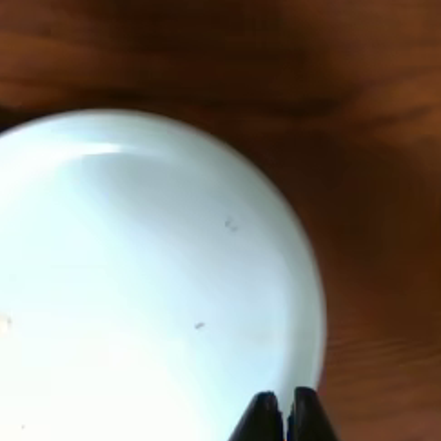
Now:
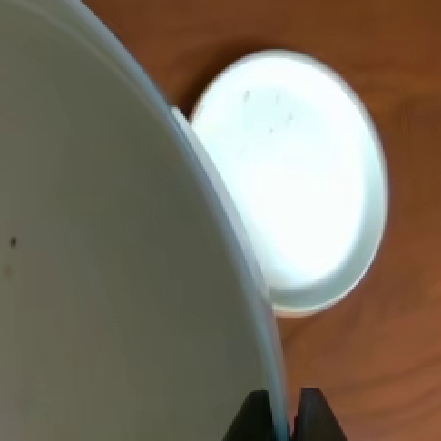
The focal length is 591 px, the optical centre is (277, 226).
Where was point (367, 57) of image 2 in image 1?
out of view
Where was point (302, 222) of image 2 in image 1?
out of view
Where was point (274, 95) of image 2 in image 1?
out of view
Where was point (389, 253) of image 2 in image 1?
out of view
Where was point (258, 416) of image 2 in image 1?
on the gripper
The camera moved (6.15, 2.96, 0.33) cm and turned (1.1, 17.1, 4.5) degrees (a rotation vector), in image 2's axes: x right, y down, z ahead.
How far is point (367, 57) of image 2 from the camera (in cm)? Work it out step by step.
In image 1: out of view, so can't triangulate
Depth ≈ 52.8 cm
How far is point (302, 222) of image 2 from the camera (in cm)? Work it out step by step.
In image 1: out of view, so can't triangulate
Depth ≈ 44.9 cm
